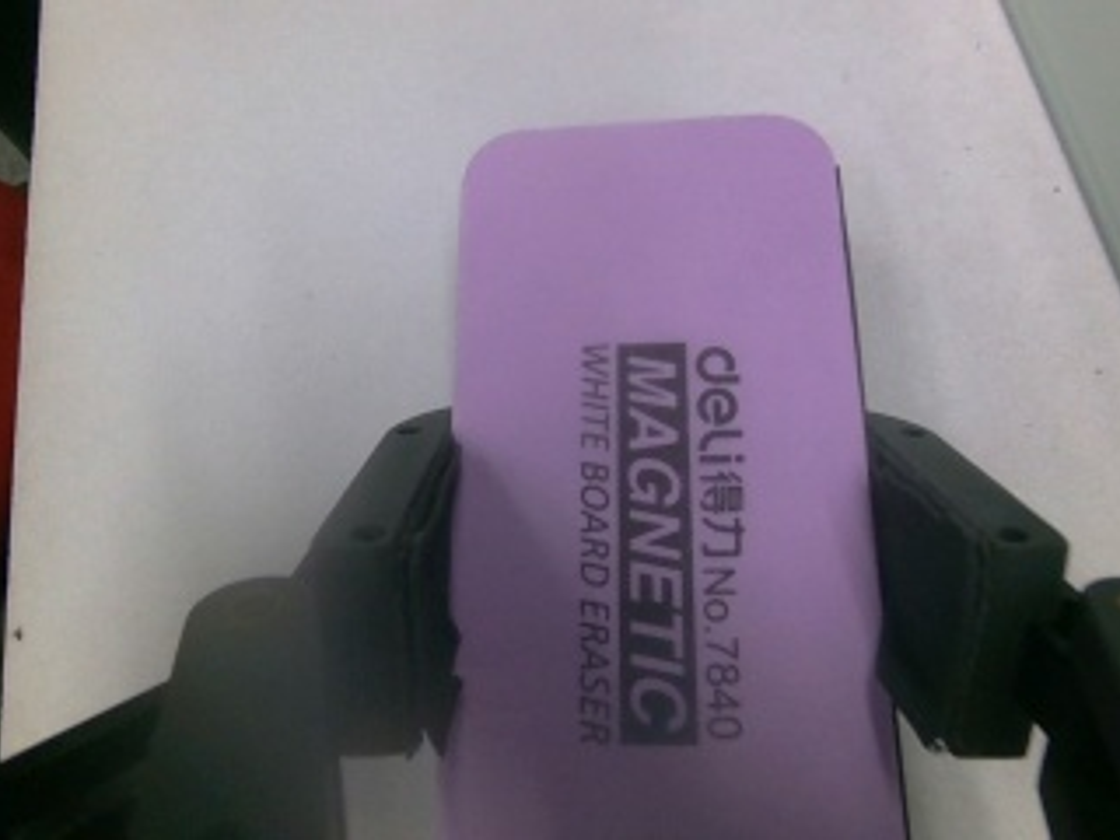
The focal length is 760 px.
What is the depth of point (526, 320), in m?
0.085
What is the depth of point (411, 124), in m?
0.140
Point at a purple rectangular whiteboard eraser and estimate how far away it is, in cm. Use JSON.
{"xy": [673, 712], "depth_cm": 7.2}
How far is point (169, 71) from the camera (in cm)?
14.9
